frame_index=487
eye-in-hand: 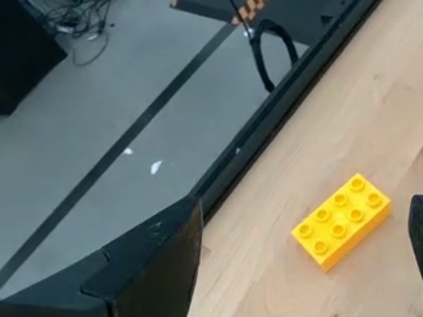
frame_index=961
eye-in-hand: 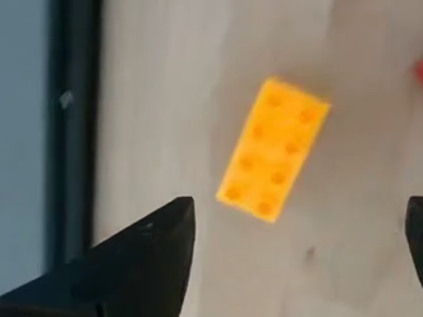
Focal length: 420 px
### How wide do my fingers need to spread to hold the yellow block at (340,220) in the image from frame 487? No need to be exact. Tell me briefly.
Around 4 centimeters across.

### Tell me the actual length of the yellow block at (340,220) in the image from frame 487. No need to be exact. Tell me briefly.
Roughly 6 centimeters.

